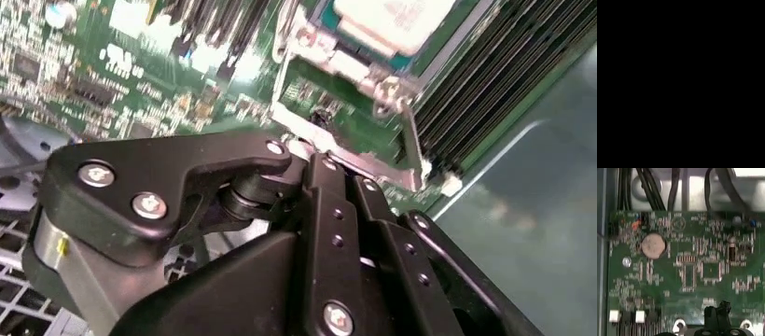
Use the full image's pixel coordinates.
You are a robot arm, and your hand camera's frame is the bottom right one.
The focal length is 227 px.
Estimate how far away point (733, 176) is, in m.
0.121
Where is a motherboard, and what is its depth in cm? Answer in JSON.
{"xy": [709, 271], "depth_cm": 19.6}
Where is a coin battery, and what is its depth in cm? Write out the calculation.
Pixel: (653, 246)
Opposite edges: (644, 254), (662, 237)
Size in pixels = sqrt((662 - 644)**2 + (254 - 237)**2) = 25 px
True size ~ 2.1 cm
Distance = focal length * true size / size in pixels = 227 * 2.1 / 25 = 19.1 cm
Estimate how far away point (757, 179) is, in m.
0.122
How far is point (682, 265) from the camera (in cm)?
19.6
